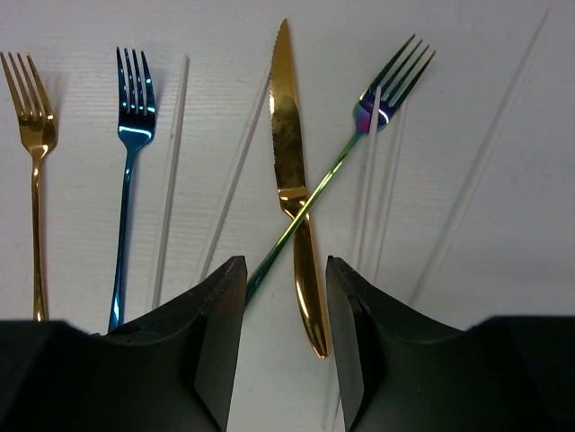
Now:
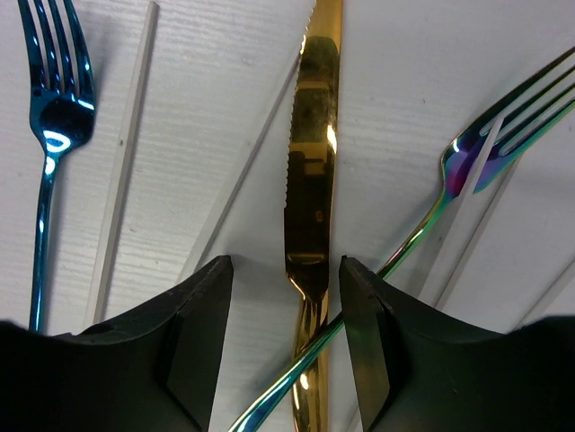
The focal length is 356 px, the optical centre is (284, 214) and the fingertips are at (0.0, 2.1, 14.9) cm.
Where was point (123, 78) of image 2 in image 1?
[171, 99]
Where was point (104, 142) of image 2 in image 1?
[162, 137]
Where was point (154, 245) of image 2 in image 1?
[193, 203]
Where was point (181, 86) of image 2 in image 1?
[205, 99]
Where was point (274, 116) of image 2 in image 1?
[261, 108]
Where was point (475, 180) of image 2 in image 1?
[375, 123]
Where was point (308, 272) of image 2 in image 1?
[294, 202]
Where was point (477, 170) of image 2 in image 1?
[376, 116]
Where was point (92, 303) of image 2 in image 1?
[155, 262]
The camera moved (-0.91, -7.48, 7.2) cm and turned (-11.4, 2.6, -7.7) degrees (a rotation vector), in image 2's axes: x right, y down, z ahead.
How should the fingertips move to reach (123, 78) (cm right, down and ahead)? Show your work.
Same point in image 1: (171, 99)
Lens distortion: small
With the camera's turn undone = (171, 99) rotated by (11.4, -2.6, 7.7) degrees = (165, -6)
Shift in y = -6 − 78 = -84 px
Pixels from centre = -6 − 214 = -220 px
Depth = (focal length × move down − pixels from centre × move ahead) / shift = (356 × (-7.48) − (-220) × 7.2) / (-84) = (-2662.88 − (-1584)) / (-84) = -1078.88 / (-84) = 12.8 cm
Right of the camera = (x − centre x) × depth / focal length = (123 − 284) × 12.8 / 356 = -5.8 cm
Down from the camera = (y − centre y) × depth / focal length = (78 − 214) × 12.8 / 356 = -4.9 cm
From the fingertips = (right, down, depth) − fingertips = (-5.8, -4.9, 12.8) − (0.0, 2.1, 14.9) = (-5.8, -7.0, -2.1) cm
Would closing now pinch that exact spot? no
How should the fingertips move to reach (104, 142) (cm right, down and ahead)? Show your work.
Same point in image 1: (162, 137)
Lens distortion: small
With the camera's turn undone = (162, 137) rotated by (11.4, -2.6, 7.7) degrees = (152, 38)
Shift in y = 38 − 142 = -104 px
Pixels from centre = 38 − 214 = -176 px
Depth = (focal length × move down − pixels from centre × move ahead) / shift = (356 × (-7.48) − (-176) × 7.2) / (-104) = (-2662.88 − (-1267.2)) / (-104) = -1395.68 / (-104) = 13.4 cm
Right of the camera = (x − centre x) × depth / focal length = (104 − 284) × 13.4 / 356 = -6.8 cm
Down from the camera = (y − centre y) × depth / focal length = (142 − 214) × 13.4 / 356 = -2.7 cm
From the fingertips = (right, down, depth) − fingertips = (-6.8, -2.7, 13.4) − (0.0, 2.1, 14.9) = (-6.8, -4.8, -1.5) cm
Would closing now pinch that exact spot? no
